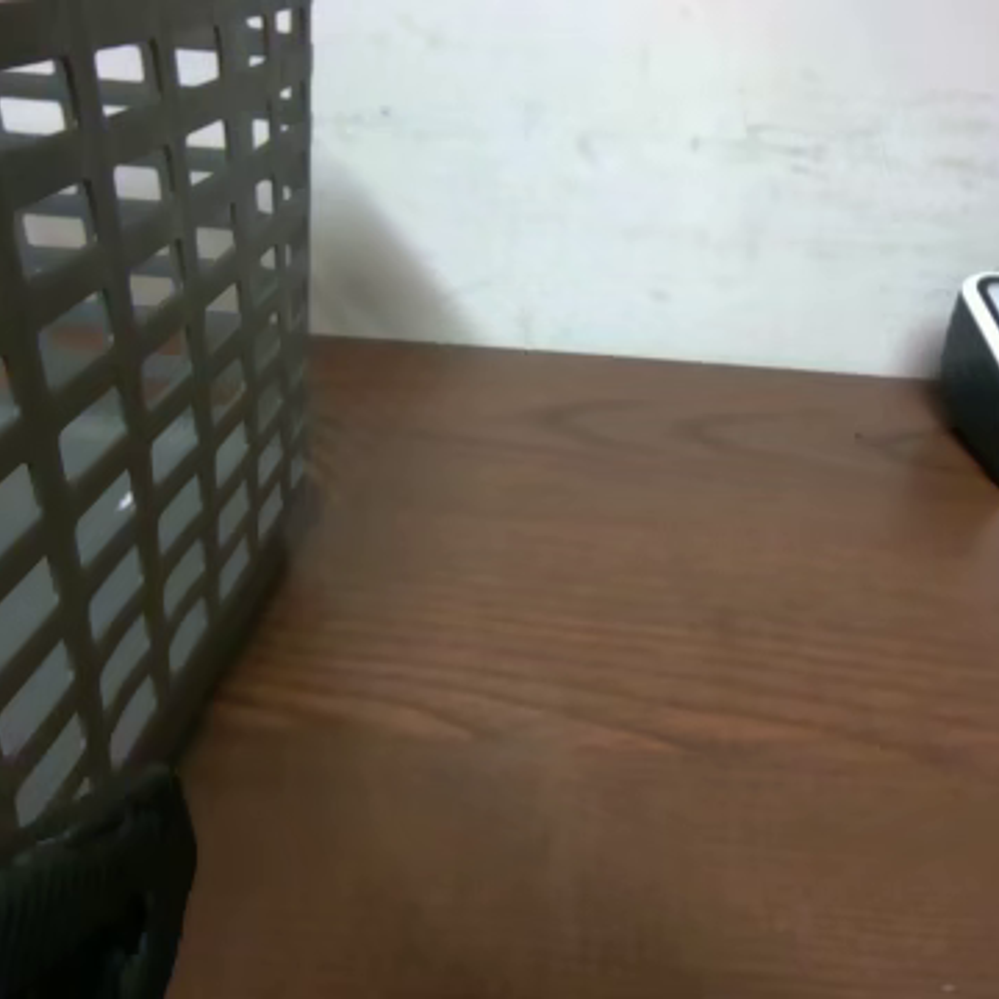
<question>Does the end effector have to travel left to line up with the grey basket at x=18, y=212?</question>
<answer>Yes</answer>
<question>How much higher or lower than the tool line is the grey basket at x=18, y=212, as seen by the wrist camera in centimeters? Roughly is fine. Write numbers in words.</question>
<answer>Up five centimetres</answer>
<question>How much further along its pointing direction must the tool tip go to reach the level of the grey basket at x=18, y=212 in centimeters? Roughly is fine. Write numbers in words.</question>
<answer>Ten centimetres</answer>
